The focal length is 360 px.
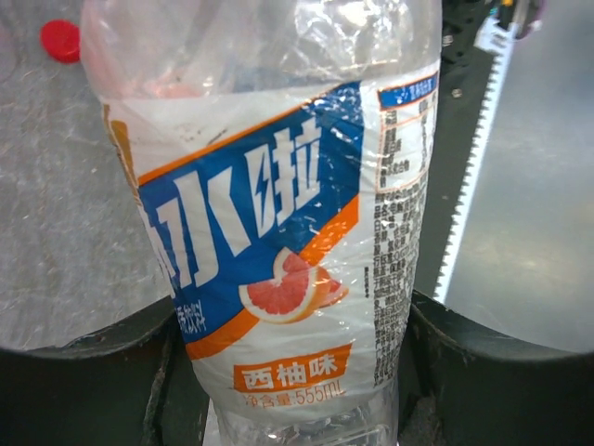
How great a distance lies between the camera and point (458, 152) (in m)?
0.38

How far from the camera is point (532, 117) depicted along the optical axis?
0.40m

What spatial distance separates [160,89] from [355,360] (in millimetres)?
65

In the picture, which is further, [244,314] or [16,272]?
[16,272]

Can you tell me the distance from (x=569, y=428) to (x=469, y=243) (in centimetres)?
36.7

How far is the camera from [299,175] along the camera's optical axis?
0.06 m

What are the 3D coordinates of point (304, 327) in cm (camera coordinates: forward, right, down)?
(7.2, 0.0, 2.1)

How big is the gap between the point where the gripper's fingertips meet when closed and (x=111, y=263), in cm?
22.0

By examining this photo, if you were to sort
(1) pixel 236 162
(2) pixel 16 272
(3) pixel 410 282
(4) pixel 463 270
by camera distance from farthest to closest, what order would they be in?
(4) pixel 463 270, (2) pixel 16 272, (3) pixel 410 282, (1) pixel 236 162

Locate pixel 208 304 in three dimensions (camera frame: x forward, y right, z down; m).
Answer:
(0.072, -0.019, 0.016)

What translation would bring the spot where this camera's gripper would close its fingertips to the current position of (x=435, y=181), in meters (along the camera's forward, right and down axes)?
(0.222, 0.138, -0.063)

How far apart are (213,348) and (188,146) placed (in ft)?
0.14

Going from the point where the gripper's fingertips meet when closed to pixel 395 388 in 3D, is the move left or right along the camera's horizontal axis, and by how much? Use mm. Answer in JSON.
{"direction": "right", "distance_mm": 26}

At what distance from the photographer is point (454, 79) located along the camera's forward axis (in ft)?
1.25

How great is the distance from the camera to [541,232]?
0.40 meters

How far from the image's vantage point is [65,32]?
0.29m

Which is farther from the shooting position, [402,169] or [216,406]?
[216,406]

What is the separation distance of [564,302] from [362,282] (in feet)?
1.44

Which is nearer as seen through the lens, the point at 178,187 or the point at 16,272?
the point at 178,187

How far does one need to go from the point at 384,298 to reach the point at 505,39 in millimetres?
443

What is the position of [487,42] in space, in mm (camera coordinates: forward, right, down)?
(393, 202, -198)

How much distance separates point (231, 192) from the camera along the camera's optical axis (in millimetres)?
63

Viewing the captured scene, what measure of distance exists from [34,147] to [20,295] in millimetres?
119

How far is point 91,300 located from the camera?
297 mm

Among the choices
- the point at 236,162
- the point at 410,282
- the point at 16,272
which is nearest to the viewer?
the point at 236,162

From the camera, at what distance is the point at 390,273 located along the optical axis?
74 millimetres

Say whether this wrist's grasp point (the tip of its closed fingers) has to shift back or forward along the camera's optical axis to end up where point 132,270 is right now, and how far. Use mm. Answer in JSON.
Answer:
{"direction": "forward", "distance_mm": 156}
